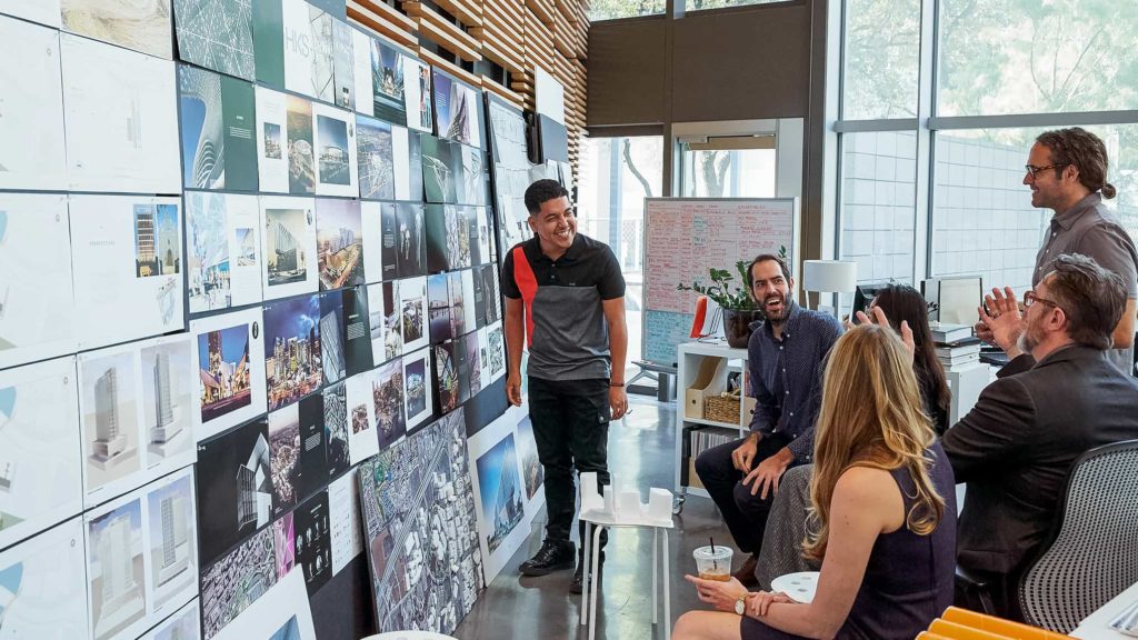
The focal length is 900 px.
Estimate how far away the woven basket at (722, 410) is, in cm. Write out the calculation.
Edges: (704, 408), (740, 408)
Actual size ~ 22.6 cm
Apparent size = 740 - 704 = 36 px
Depth = focal length * actual size / apparent size = 900 * 22.6 / 36 = 565.0 cm
